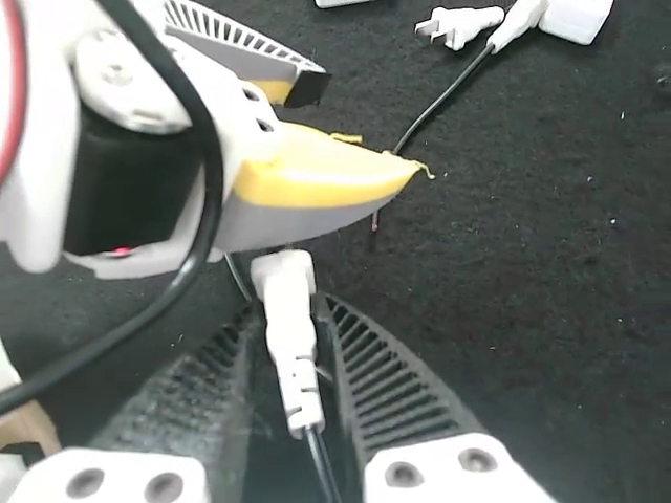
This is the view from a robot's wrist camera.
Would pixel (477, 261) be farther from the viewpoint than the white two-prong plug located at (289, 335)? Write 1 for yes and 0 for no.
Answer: 1
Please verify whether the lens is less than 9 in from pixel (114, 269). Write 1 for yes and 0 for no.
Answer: 1
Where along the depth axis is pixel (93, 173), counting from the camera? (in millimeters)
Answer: 80 mm.
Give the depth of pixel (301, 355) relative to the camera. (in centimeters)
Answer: Estimated at 11.3 cm.
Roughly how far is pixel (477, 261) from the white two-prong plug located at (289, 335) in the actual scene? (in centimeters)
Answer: Approximately 11.6 cm.
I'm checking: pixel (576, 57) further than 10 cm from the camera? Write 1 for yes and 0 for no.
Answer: 1
